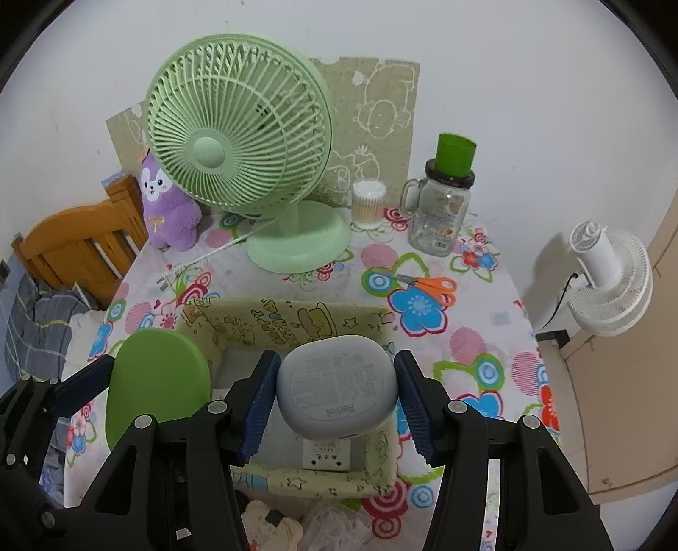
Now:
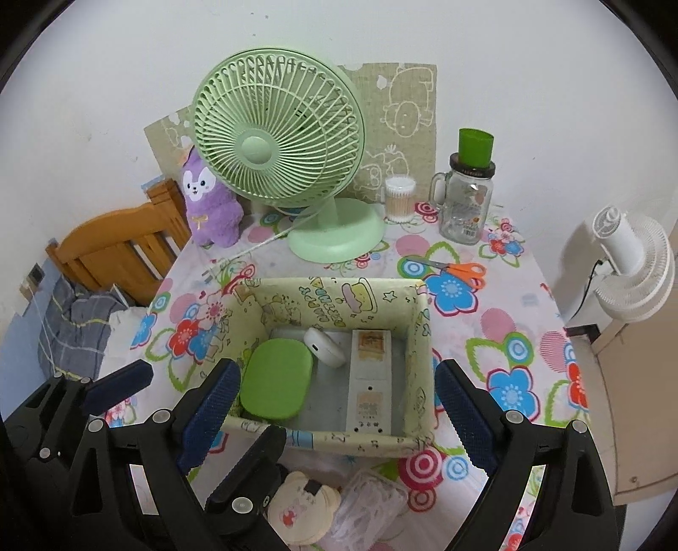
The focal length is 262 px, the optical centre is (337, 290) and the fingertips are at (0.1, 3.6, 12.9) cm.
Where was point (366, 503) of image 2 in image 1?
[329, 533]
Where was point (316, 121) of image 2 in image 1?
[276, 121]
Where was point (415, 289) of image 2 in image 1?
[379, 316]
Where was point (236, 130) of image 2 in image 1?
[188, 129]
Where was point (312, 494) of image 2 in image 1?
[274, 525]
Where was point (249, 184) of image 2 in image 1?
[202, 189]
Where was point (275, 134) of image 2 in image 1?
[230, 134]
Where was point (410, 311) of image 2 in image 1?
[373, 338]
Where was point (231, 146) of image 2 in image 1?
[183, 147]
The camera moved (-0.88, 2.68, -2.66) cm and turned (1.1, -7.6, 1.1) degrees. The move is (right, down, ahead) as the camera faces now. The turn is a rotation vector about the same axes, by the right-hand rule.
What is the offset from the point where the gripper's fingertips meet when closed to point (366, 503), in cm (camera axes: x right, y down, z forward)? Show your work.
In image 1: (329, 533)
Lens distortion: too large to triangulate
Depth by eye ≈ 18.3 cm
Right of the camera ≈ 2.8 cm
Down from the camera ≈ 20.0 cm
Offset = (right, down, depth) − fingertips = (2.8, 20.0, 18.3) − (0.1, 3.6, 12.9) = (2.7, 16.4, 5.4) cm
Is that point where the fingertips would close? no
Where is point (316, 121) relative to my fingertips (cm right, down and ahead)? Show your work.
In image 1: (276, 121)
Lens distortion: too large to triangulate
Depth by eye ≈ 20.9 cm
Right of the camera ≈ -1.9 cm
Down from the camera ≈ -15.9 cm
Offset = (right, down, depth) − fingertips = (-1.9, -15.9, 20.9) − (0.1, 3.6, 12.9) = (-2.0, -19.5, 8.0) cm
Is that point where the fingertips would close? no
